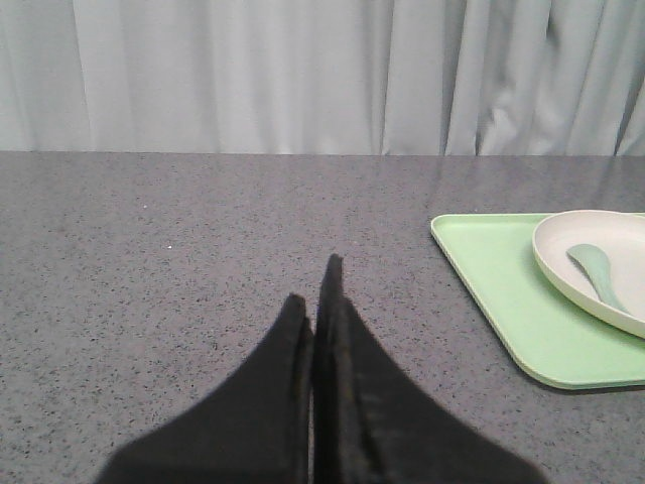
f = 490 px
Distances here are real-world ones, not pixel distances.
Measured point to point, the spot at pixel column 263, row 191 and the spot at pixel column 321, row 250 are 0.17 m apart.
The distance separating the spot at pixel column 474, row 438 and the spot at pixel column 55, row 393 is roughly 0.36 m.
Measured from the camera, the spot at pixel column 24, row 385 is 0.35 m away.
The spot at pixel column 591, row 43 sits 0.77 m from the camera.
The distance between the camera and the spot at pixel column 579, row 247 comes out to 0.53 m.
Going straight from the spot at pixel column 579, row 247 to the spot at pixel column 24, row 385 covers 0.53 m.
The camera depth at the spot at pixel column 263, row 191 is 0.66 m.
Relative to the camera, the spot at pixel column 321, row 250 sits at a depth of 0.53 m.
